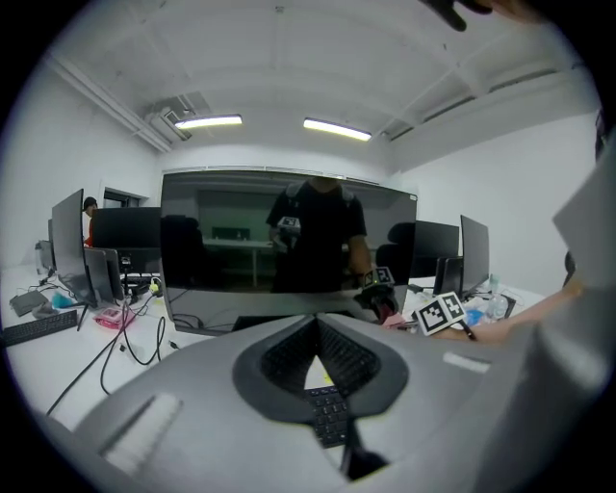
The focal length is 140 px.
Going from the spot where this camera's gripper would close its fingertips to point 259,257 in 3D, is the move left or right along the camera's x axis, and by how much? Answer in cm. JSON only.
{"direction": "left", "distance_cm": 10.8}

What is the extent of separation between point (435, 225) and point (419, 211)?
6.764ft

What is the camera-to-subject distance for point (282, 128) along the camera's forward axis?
2516mm

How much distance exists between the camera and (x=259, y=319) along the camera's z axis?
11.35 inches

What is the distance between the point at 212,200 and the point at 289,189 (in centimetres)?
15.3

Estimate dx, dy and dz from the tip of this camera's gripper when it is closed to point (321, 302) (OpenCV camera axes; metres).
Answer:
(0.018, 0.076, 0.201)

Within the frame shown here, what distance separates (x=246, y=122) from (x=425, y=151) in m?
3.668

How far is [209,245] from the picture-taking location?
251 millimetres

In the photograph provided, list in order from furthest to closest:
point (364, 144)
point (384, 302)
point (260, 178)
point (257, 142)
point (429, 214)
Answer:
point (364, 144) > point (257, 142) > point (429, 214) > point (384, 302) > point (260, 178)

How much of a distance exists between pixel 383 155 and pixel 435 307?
398.4 centimetres

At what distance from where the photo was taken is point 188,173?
223 mm

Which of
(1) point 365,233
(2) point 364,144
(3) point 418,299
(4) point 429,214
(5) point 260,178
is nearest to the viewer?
(5) point 260,178

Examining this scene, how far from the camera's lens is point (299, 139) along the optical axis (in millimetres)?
2623

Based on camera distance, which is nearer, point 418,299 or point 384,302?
point 384,302

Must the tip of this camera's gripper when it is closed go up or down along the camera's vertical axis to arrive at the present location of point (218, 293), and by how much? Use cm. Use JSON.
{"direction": "down", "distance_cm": 4.7}

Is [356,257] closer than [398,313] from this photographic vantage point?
Yes

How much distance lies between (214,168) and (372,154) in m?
3.483

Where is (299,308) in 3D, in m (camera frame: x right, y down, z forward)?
(-0.023, 0.140, 0.303)

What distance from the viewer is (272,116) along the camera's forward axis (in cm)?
242.3

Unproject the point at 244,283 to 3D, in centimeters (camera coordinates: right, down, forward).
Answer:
(-13.3, 7.8, 27.4)

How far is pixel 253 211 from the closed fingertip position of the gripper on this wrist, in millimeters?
224

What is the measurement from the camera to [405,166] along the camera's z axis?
2.639 m

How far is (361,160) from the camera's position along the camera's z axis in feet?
9.669

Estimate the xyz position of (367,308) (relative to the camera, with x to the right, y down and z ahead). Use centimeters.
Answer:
(14.5, 16.2, 33.8)

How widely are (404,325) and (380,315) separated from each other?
7.0 centimetres

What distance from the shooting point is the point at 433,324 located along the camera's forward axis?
218 millimetres

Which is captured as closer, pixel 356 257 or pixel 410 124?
pixel 356 257
